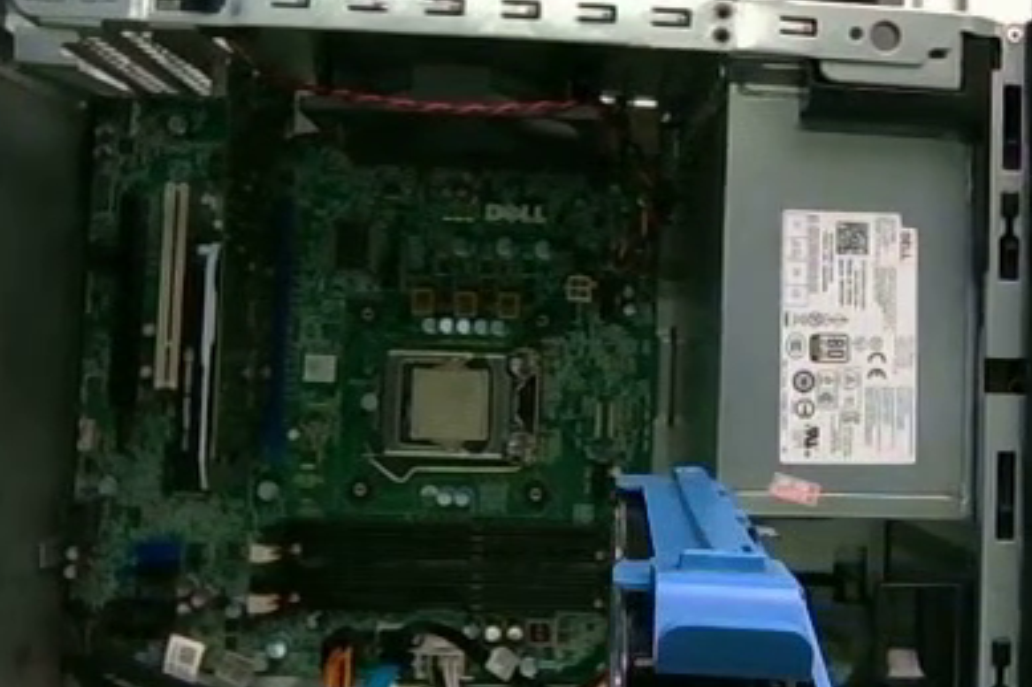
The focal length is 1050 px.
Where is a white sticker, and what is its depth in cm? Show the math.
Pixel: (850, 261)
Opposite edges: (848, 213), (848, 462)
Apparent size = 462 - 213 = 249 px
Physical size ~ 7.7 cm
Depth = focal length * physical size / apparent size = 1050 * 7.7 / 249 = 32.5 cm
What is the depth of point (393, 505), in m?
0.445
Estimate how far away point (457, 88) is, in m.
0.314
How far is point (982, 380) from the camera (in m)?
0.317
